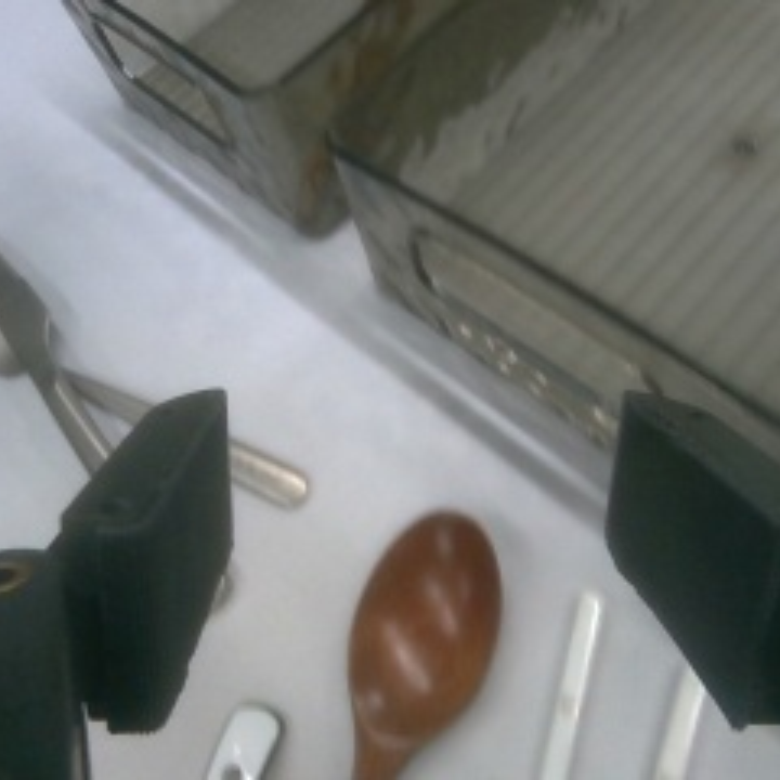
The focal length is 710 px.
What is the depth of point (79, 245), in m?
0.31
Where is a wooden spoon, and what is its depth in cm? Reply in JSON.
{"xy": [417, 638], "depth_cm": 19.9}
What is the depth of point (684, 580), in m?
0.08
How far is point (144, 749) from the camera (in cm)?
21.5
